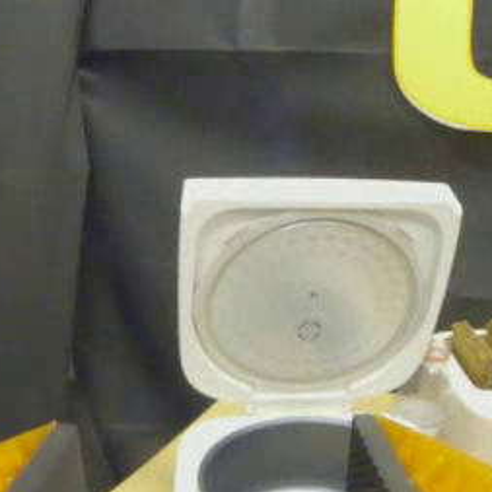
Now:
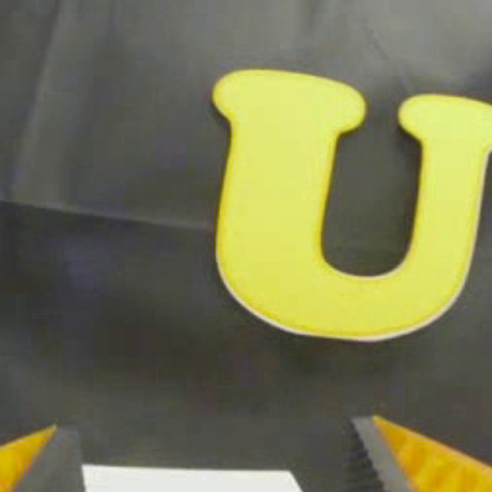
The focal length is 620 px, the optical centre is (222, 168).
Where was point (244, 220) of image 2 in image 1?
[411, 46]
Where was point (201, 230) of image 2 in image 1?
[383, 55]
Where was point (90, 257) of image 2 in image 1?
[306, 87]
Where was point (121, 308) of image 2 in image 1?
[333, 122]
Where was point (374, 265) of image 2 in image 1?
out of view
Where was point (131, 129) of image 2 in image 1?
out of view
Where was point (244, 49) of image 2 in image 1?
out of view
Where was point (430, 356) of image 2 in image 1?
out of view
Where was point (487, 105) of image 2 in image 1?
out of view
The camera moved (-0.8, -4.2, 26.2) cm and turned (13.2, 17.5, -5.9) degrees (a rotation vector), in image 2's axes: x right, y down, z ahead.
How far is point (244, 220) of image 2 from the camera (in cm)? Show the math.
Same point in image 1: (411, 46)
Lens distortion: too large to triangulate
Depth by eye ≈ 72.4 cm
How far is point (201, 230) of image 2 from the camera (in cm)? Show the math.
Same point in image 1: (383, 55)
Lens distortion: too large to triangulate
Depth by eye ≈ 72.9 cm
